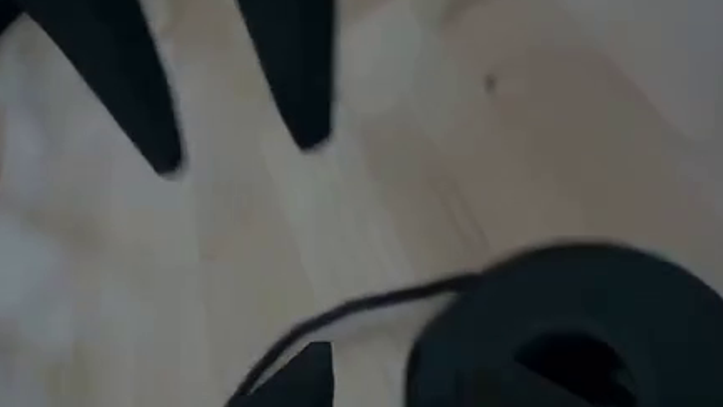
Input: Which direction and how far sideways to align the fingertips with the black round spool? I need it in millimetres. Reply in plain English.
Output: 29 mm right.
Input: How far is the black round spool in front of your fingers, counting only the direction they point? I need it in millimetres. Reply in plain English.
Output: About 14 mm.
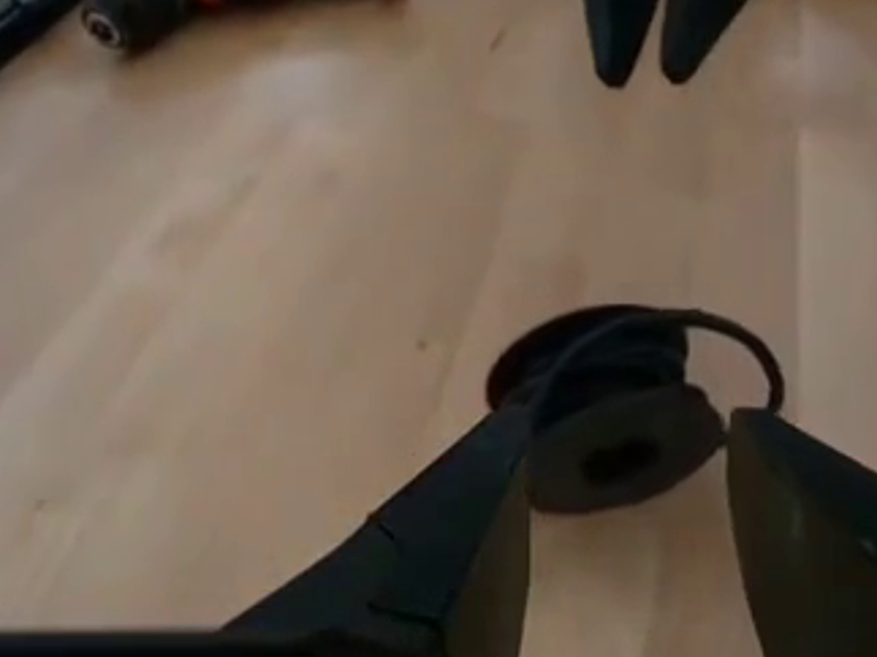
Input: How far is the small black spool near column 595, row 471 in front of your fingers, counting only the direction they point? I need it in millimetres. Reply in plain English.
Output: About 143 mm.
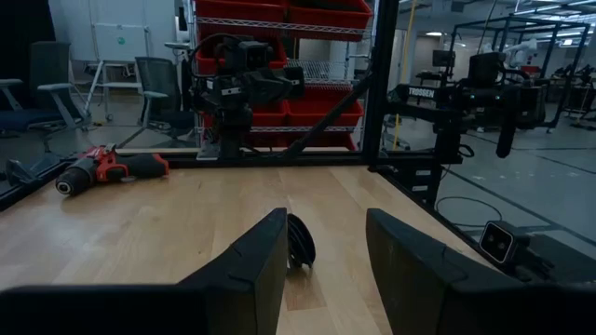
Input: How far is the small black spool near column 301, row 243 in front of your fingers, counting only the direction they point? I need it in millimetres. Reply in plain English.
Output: About 223 mm.
